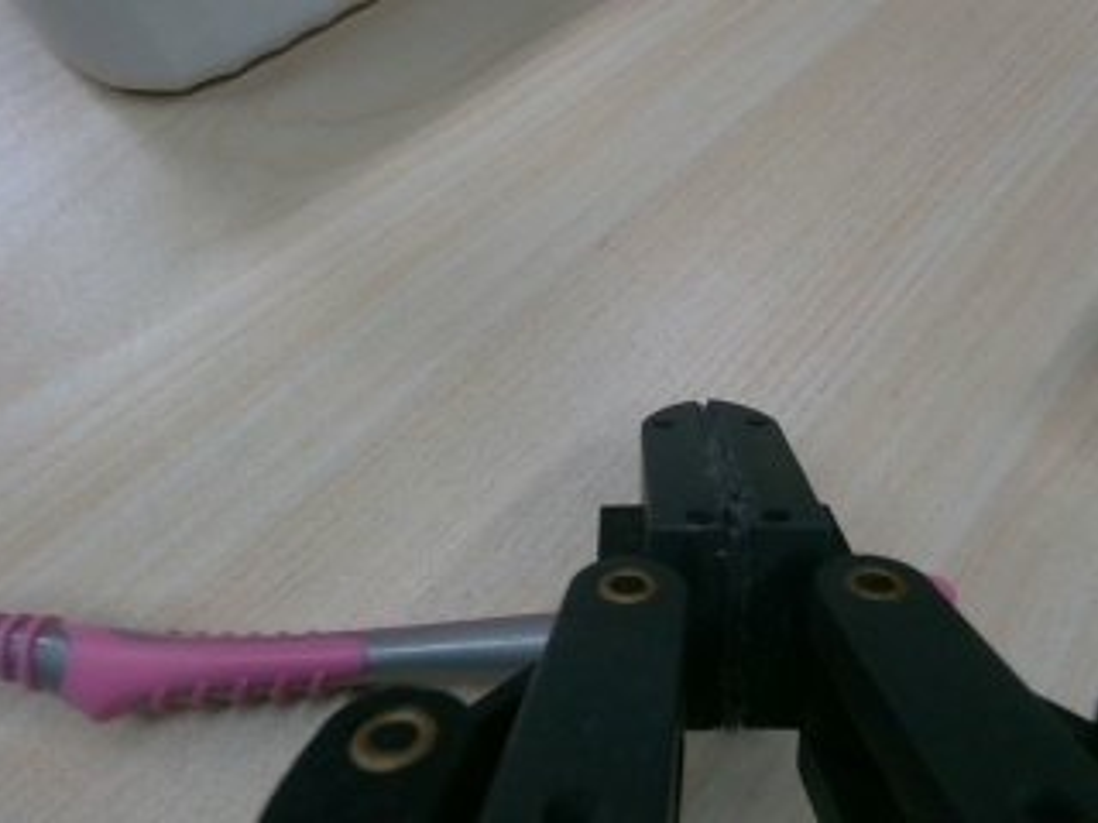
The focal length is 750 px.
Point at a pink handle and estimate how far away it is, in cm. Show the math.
Location: (156, 673)
Opposite edges: (67, 671), (331, 681)
Apparent span = sqrt((331 - 67)**2 + (681 - 671)**2) = 264 px
Actual span ~ 3.2 cm
Depth = focal length * actual span / apparent span = 750 * 3.2 / 264 = 9.1 cm
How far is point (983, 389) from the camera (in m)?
0.130
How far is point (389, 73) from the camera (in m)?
0.156
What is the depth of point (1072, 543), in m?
0.119
